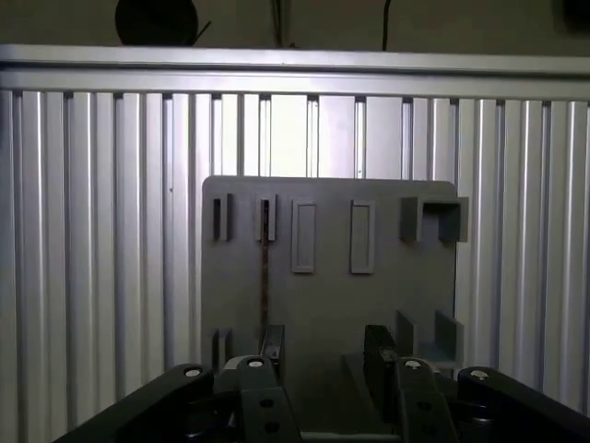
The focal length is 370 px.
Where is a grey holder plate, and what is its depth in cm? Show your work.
Location: (361, 249)
Edges: (202, 302), (453, 307)
Apparent span = sqrt((453 - 202)^2 + (307 - 302)^2) = 251 px
True span ≈ 20.6 cm
Depth = focal length * true span / apparent span = 370 * 20.6 / 251 = 30.4 cm
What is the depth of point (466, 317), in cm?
30.7
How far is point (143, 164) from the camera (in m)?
0.296
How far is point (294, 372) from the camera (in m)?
0.298
